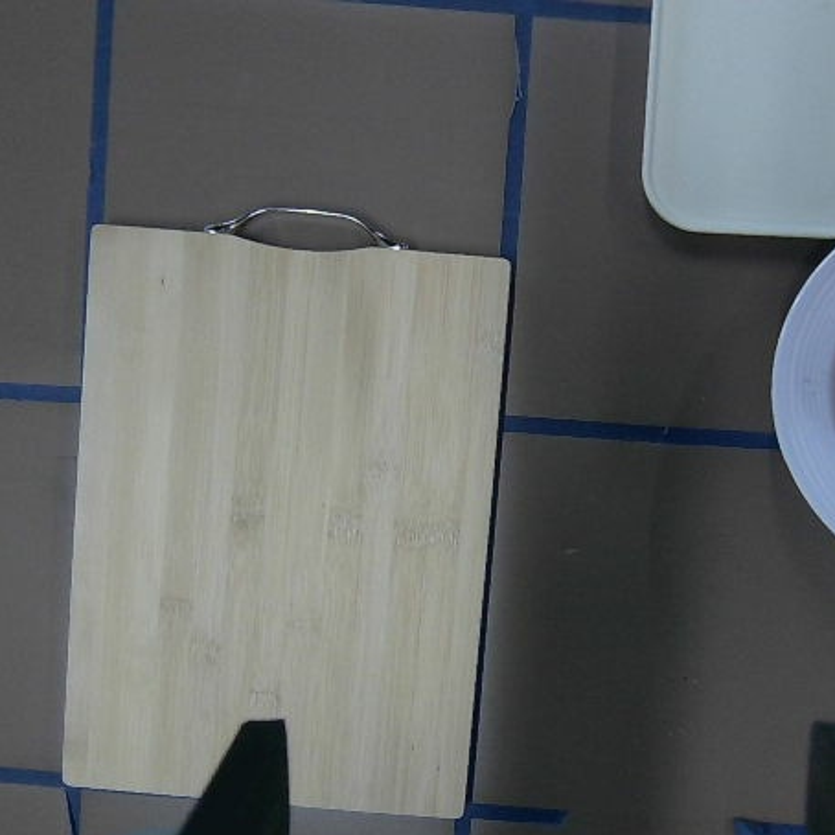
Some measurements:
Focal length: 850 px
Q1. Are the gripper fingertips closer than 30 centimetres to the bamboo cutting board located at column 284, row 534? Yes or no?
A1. no

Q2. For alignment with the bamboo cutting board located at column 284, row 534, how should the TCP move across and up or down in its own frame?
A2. 12.7 centimetres to the left, 3.4 centimetres down

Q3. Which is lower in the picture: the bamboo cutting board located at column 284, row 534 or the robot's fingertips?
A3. the robot's fingertips

